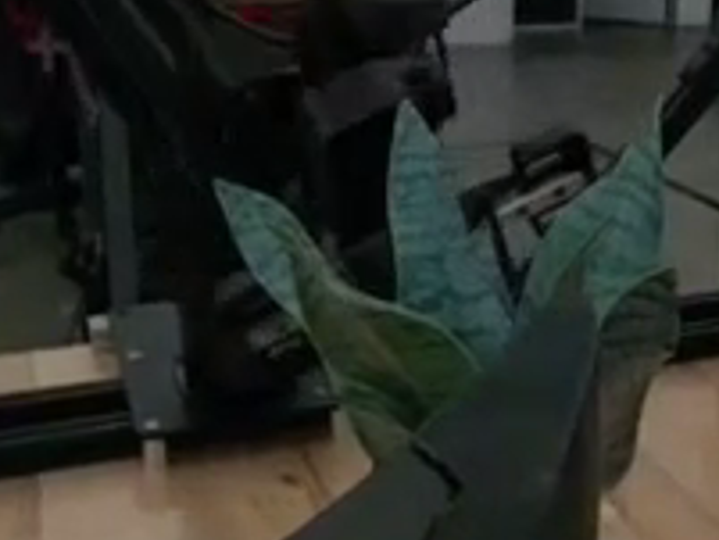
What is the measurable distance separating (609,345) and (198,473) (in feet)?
1.284

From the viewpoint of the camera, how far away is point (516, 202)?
21.77 inches

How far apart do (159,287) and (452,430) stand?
63.8 centimetres

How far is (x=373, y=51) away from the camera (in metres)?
0.558

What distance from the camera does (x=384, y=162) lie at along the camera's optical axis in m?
0.539

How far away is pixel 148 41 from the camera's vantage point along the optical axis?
26.79 inches

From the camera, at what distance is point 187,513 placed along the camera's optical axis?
0.640 meters

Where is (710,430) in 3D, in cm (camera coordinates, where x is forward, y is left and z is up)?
(69.0, -21.4, -9.8)

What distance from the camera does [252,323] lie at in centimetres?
67.2

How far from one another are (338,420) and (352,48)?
0.255m

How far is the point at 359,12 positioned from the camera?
55.7 cm

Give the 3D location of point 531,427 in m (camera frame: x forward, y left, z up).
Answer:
(0.079, -0.012, -0.011)

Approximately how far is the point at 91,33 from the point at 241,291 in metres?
0.184

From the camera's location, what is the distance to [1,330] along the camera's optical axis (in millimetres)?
3076

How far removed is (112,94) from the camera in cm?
71.4

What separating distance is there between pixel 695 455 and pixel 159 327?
36.7cm

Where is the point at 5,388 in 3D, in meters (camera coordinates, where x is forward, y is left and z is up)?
(0.773, 0.213, -0.071)
